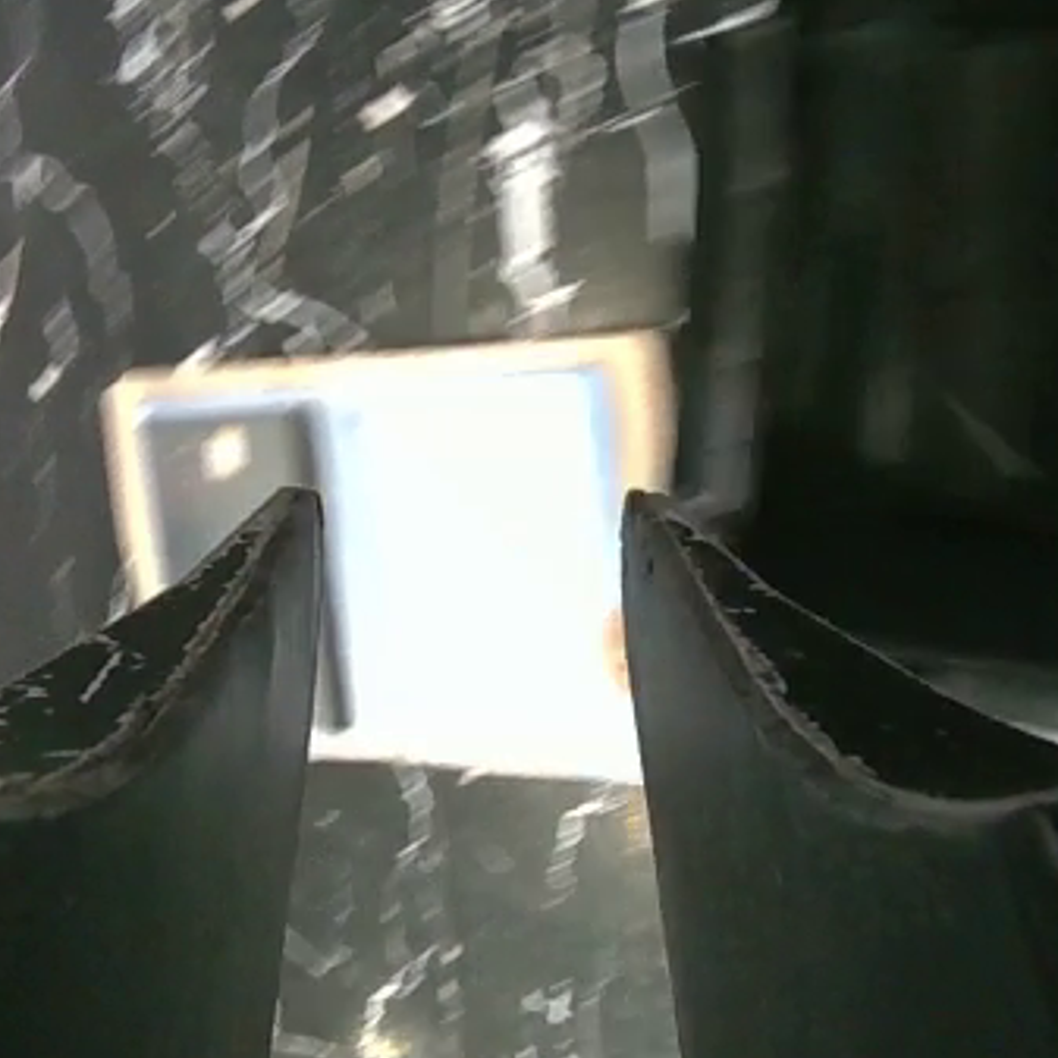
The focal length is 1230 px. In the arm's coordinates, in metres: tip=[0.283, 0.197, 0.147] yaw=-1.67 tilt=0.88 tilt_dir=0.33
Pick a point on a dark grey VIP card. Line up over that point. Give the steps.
Dark grey VIP card: pixel (215, 466)
Where the gripper would land: (711, 425)
Offset right in the image ≈ -0.146 m
Offset up in the image ≈ -0.024 m
Image right, in the arm's axes = (cos(yaw), sin(yaw)) = (cos(-1.67), sin(-1.67)) = (-0.099, -0.995)
Image up, in the arm's axes = (-sin(yaw), cos(yaw)) = (0.995, -0.099)
Move = offset right · image right + offset up · image up = -0.146 · (-0.099, -0.995) + (-0.024) · (0.995, -0.099) = (-0.009, 0.148) m
Target = tip + move = (0.283, 0.197) + (-0.009, 0.148) = (0.274, 0.345) m
Distance to move = √((-0.009)² + 0.148²) = 0.148 m
Lined up before the move (within 0.02 m)? 0.148 ≥ 0.02, so no
